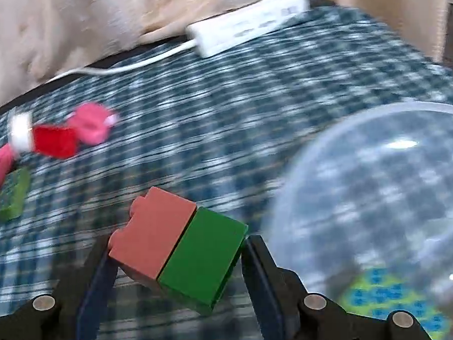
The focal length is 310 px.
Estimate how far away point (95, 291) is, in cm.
8.4
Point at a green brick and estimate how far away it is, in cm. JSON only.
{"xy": [195, 274], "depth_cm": 9.4}
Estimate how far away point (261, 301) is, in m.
0.085
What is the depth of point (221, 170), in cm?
24.1
